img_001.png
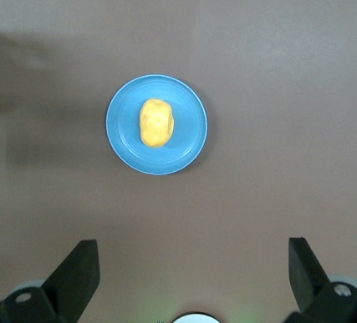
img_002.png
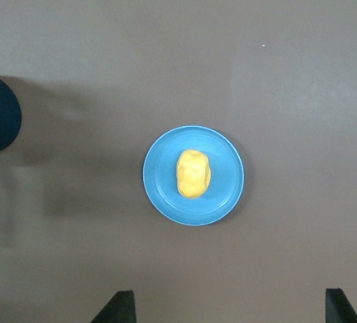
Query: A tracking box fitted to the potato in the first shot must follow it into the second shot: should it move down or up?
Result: down
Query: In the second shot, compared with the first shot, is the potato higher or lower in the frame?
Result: lower
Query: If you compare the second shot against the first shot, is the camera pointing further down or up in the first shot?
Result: down
